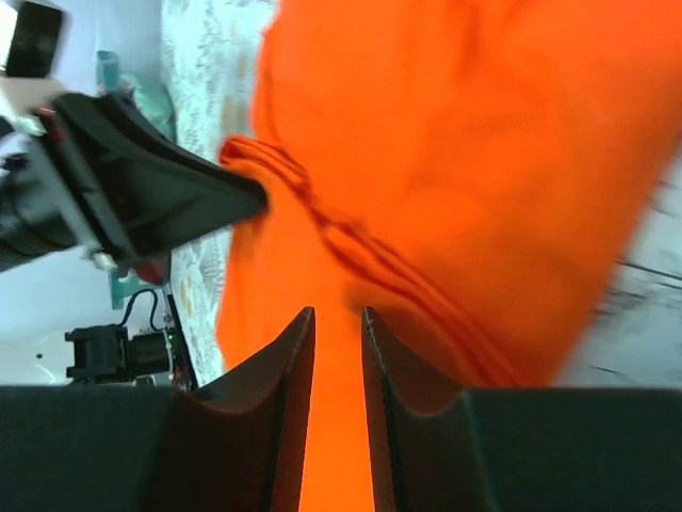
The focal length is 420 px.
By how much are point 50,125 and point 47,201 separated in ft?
0.15

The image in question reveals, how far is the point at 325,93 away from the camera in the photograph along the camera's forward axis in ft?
0.64

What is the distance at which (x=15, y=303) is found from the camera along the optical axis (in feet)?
2.50

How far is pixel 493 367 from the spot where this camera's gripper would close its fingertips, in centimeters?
5.5

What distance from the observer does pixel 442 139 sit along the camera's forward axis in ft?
0.46

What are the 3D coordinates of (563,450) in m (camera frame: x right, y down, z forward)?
(0.016, 0.014, 0.031)

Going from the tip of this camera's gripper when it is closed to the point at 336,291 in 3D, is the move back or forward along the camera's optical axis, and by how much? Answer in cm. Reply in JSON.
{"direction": "forward", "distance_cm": 4.7}

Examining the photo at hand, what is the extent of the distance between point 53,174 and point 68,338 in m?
0.41

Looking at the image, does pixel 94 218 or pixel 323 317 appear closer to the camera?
pixel 323 317

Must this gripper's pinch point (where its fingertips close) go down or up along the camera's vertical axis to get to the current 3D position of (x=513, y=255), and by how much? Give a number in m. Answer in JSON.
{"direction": "up", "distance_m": 0.021}

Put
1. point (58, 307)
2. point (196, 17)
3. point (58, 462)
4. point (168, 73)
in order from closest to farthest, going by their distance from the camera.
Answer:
point (58, 462) → point (196, 17) → point (168, 73) → point (58, 307)

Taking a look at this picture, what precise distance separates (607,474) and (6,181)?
1.043ft

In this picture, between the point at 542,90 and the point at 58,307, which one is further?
the point at 58,307

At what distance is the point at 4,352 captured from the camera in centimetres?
50.4

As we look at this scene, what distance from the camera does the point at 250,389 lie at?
76 millimetres

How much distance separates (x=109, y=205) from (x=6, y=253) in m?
0.09

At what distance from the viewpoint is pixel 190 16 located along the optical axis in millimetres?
452

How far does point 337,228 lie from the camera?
0.19 m

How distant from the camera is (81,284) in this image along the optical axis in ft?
2.72

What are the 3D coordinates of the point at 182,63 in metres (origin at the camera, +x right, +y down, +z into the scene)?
(-0.190, -0.236, 0.497)

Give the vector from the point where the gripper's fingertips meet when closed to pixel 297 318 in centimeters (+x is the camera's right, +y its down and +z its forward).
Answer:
(-1.2, -0.1, -1.9)

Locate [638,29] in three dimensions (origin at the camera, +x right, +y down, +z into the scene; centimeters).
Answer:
(6.5, -5.0, 9.0)

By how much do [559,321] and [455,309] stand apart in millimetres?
34

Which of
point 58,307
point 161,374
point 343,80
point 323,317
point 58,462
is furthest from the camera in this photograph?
point 58,307

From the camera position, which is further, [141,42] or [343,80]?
[141,42]

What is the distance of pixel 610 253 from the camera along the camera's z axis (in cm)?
9.8

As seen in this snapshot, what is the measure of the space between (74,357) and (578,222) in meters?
0.61
